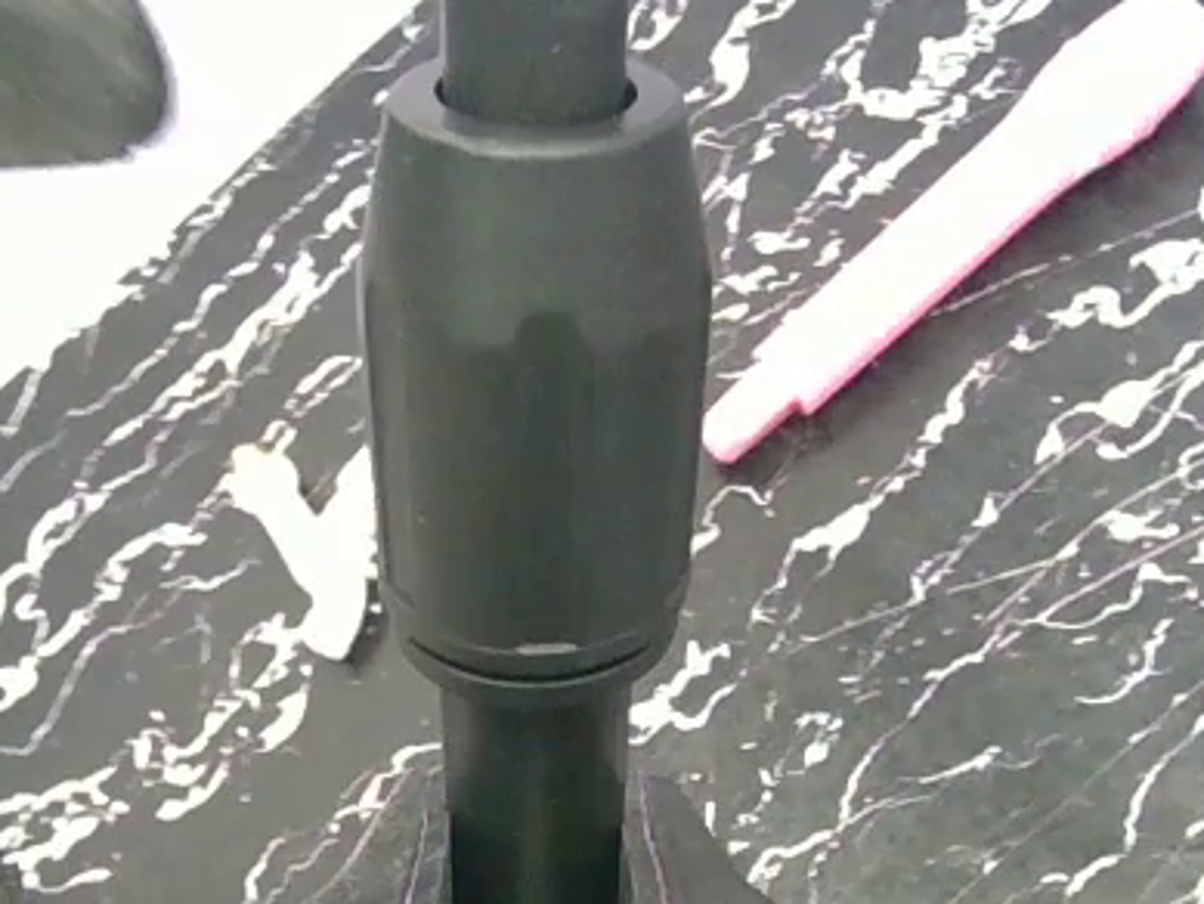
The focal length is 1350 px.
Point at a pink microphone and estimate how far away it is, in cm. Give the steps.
Pixel: (1106, 91)
Edges: (725, 464), (1196, 3)
Size in pixels = sqrt((1196 - 725)^2 + (464 - 3)^2) = 659 px
True size ≈ 23.6 cm
Depth = focal length * true size / size in pixels = 1350 * 23.6 / 659 = 48.3 cm
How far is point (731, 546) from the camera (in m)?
0.509
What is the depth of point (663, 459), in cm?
9.4
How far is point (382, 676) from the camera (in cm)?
54.2
